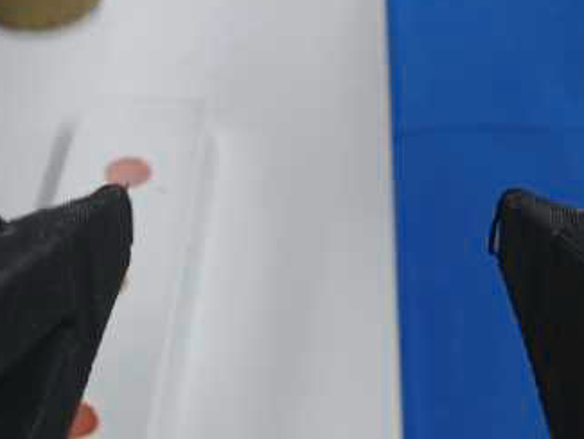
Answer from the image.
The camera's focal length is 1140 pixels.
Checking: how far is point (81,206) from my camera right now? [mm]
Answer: Close to 151 mm.
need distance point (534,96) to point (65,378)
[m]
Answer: ~0.433 m
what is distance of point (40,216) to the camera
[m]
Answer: Approximately 0.146 m.
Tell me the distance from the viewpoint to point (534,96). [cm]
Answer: Point (534,96) sits about 54.4 cm away.
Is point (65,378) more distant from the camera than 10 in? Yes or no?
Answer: No.
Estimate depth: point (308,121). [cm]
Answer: Point (308,121) sits about 53.2 cm away.
